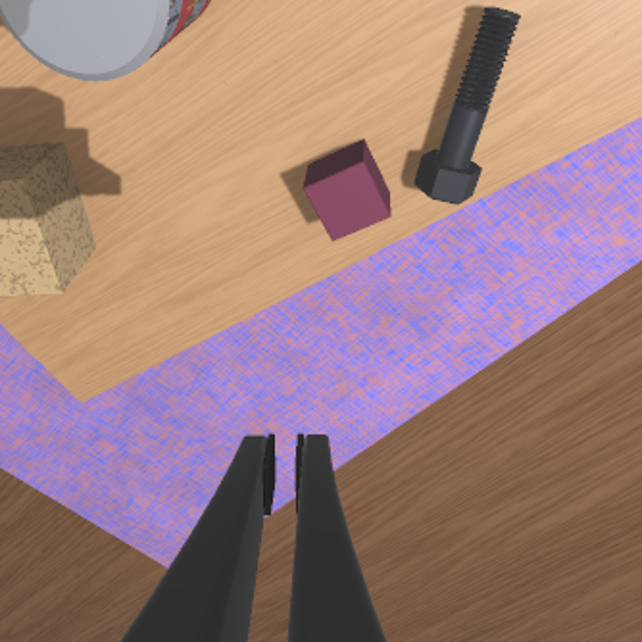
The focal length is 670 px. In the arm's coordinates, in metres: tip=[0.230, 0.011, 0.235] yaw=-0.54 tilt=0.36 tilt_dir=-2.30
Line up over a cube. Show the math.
Cube: at (346, 191)
Going straight down, the gripper lands at: (338, 108)
Error right in the picture ~ 0.006 m
Error up in the picture ~ -0.036 m
Picture right, in the arm's axes = (cos(yaw), sin(yaw)) = (cos(-0.54), sin(-0.54)) = (0.858, -0.514)
Picture up, in the arm's axes = (-sin(yaw), cos(yaw)) = (0.514, 0.858)
Move = error right * picture right + error up * picture up = 0.006 * (0.858, -0.514) + (-0.036) * (0.514, 0.858) = (-0.013, -0.034) m
Goal = tip + move = (0.230, 0.011) + (-0.013, -0.034) = (0.217, -0.023) m
Distance to move = sqrt((-0.013)**2 + (-0.034)**2) = 0.036 m
Lined up to begin with (within 0.02 m)? 0.036 >= 0.02, so no
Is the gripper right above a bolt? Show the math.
Bolt: at (468, 114)
Going straight down, the gripper lands at: (338, 108)
Error right in the picture ~ 0.071 m
Error up in the picture ~ 0.004 m
Picture right, in the arm's axes = (cos(yaw), sin(yaw)) = (cos(-0.54), sin(-0.54)) = (0.858, -0.514)
Picture up, in the arm's axes = (-sin(yaw), cos(yaw)) = (0.514, 0.858)
Move = error right * picture right + error up * picture up = 0.071 * (0.858, -0.514) + 0.004 * (0.514, 0.858) = (0.063, -0.033) m
Goal = tip + move = (0.230, 0.011) + (0.063, -0.033) = (0.293, -0.022) m
Distance to move = sqrt(0.063**2 + (-0.033)**2) = 0.071 m
Lined up (within 0.02 m)? 0.071 >= 0.02, so no
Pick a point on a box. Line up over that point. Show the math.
Box: at (8, 220)
Going straight down, the gripper lands at: (338, 108)
Error right in the picture ~ -0.185 m
Error up in the picture ~ -0.045 m
Picture right, in the arm's axes = (cos(yaw), sin(yaw)) = (cos(-0.54), sin(-0.54)) = (0.858, -0.514)
Picture up, in the arm's axes = (-sin(yaw), cos(yaw)) = (0.514, 0.858)
Move = error right * picture right + error up * picture up = -0.185 * (0.858, -0.514) + (-0.045) * (0.514, 0.858) = (-0.182, 0.056) m
Goal = tip + move = (0.230, 0.011) + (-0.182, 0.056) = (0.048, 0.067) m
Distance to move = sqrt((-0.182)**2 + 0.056**2) = 0.190 m
Lined up to begin with (within 0.02 m)? 0.190 >= 0.02, so no
